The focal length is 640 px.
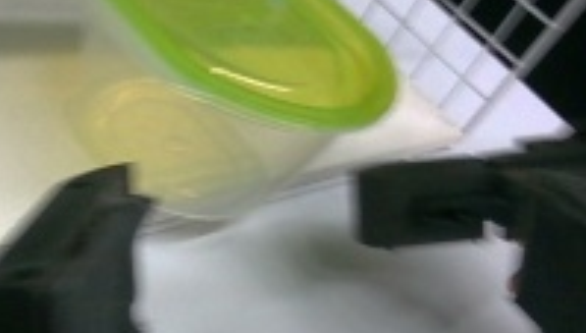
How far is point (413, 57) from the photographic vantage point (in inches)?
17.20

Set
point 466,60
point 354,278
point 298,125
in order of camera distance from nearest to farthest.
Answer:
point 298,125, point 354,278, point 466,60

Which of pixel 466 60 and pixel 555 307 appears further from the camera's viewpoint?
pixel 466 60

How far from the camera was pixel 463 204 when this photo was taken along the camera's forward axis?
7.44 inches

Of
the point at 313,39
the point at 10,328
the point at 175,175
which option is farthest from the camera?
the point at 313,39

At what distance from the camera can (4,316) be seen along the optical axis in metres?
0.071

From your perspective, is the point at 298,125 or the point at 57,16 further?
the point at 57,16

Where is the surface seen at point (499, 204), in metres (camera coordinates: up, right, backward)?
(-0.011, 0.059, -0.186)

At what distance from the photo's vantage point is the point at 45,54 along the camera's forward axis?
23.3 centimetres

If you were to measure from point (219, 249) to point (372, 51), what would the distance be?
8.7cm

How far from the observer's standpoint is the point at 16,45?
0.746ft

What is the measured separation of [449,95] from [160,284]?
25.5 cm

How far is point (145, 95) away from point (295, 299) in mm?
94

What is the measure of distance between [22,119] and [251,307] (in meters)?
0.097

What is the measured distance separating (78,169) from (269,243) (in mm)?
77

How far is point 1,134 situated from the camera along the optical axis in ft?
0.641

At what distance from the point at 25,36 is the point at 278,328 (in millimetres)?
140

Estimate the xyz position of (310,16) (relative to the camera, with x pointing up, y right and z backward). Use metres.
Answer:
(0.053, 0.006, -0.228)

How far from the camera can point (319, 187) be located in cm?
28.3

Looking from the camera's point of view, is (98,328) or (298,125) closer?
(98,328)

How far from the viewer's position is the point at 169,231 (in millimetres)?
220

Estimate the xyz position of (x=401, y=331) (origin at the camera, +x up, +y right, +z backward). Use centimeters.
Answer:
(-6.3, 4.1, -24.3)

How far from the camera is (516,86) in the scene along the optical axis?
0.525 metres
